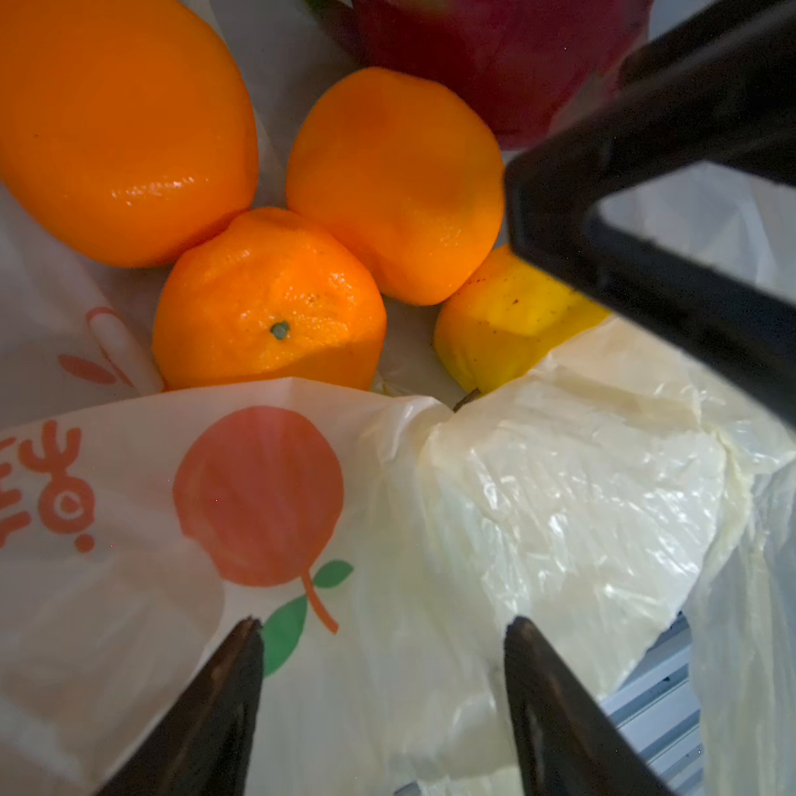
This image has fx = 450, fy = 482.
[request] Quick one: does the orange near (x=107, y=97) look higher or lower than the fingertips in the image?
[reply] higher
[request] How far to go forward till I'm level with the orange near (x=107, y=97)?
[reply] 68 millimeters
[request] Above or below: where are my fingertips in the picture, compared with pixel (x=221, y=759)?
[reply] above
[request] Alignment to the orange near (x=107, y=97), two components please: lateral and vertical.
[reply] left 70 millimeters / up 99 millimeters
